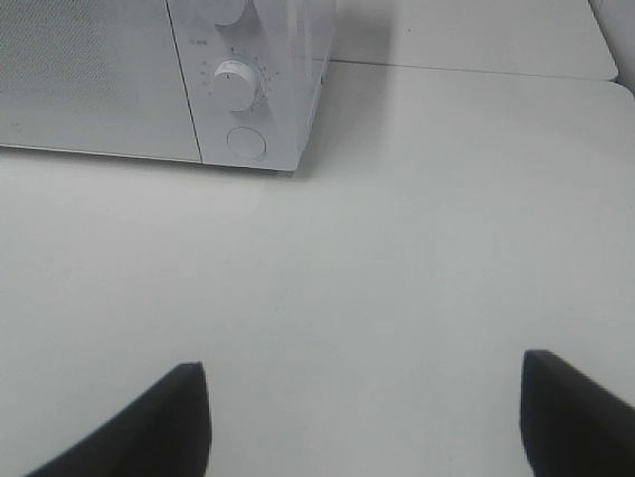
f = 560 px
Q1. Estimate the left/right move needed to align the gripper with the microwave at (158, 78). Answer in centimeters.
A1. I'd say 15.9 cm to the left.

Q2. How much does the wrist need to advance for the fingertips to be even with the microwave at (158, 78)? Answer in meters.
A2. Roughly 0.393 m.

